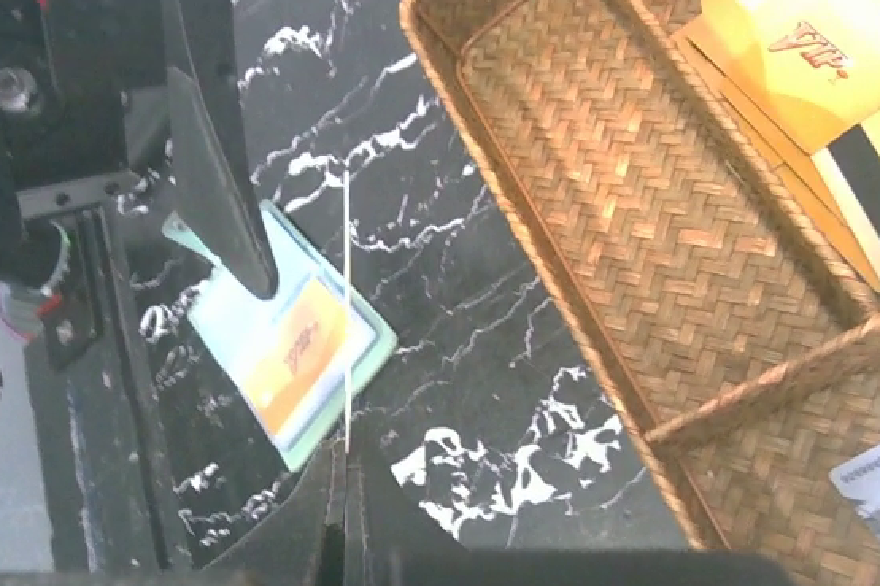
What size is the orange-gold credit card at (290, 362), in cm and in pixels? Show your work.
Real span ≈ 8.5 cm
Opposite edges: (257, 409), (336, 298)
Span in the image = √((336 - 257)² + (409 - 298)²) = 136 px
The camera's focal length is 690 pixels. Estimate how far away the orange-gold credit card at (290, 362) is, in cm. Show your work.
Distance from the camera = focal length · real span / span in the image = 690 · 8.5 / 136 = 43.1 cm
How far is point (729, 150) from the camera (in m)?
0.27
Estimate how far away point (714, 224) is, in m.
0.30
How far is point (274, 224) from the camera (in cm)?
45.4
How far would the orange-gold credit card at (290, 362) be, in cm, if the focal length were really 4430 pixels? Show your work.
Distance from the camera = focal length · real span / span in the image = 4430 · 8.5 / 136 = 276.9 cm
